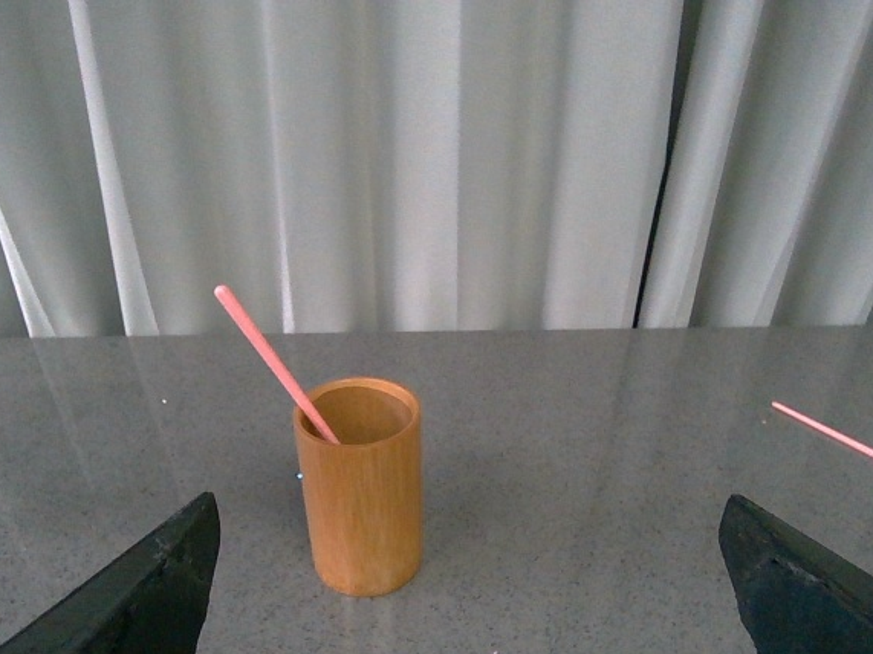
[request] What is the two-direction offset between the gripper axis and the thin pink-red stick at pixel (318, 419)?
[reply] Go 6.5cm left and 14.5cm down.
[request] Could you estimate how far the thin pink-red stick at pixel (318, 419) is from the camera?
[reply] Estimated at 38.0cm.
